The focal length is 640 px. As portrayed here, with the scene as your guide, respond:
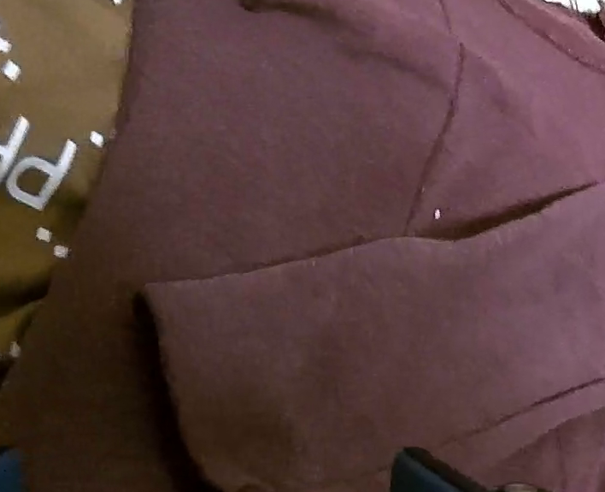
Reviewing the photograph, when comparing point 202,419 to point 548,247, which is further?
point 548,247

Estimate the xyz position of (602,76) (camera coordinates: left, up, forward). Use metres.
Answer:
(-0.191, 0.108, 0.357)

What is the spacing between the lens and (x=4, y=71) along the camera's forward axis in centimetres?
18.2

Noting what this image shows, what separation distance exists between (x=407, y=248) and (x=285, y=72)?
81mm

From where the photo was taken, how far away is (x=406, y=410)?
21.3 cm

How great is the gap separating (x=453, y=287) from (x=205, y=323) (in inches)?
4.26

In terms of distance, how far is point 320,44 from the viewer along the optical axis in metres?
0.253

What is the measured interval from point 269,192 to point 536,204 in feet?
0.476

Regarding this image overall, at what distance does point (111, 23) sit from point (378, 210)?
0.400 feet

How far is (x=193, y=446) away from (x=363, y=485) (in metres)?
0.059

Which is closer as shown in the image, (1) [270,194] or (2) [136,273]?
(2) [136,273]

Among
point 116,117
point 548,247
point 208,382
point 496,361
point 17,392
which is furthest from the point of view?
point 548,247

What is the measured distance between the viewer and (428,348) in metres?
0.228

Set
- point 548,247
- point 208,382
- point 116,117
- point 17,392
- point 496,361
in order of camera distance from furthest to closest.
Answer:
point 548,247, point 496,361, point 116,117, point 208,382, point 17,392

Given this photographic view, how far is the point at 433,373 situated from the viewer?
22.6 centimetres

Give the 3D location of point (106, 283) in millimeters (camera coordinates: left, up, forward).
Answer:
(57, -11, 179)

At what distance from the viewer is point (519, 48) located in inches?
12.87

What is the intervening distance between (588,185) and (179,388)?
250 millimetres

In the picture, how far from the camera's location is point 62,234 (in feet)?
0.617

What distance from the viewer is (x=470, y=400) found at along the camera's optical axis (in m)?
0.232

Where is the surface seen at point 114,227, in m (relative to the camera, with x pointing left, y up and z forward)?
(0.057, 0.006, 0.187)

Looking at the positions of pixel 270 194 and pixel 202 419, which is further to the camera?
pixel 270 194

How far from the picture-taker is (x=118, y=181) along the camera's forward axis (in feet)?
0.633
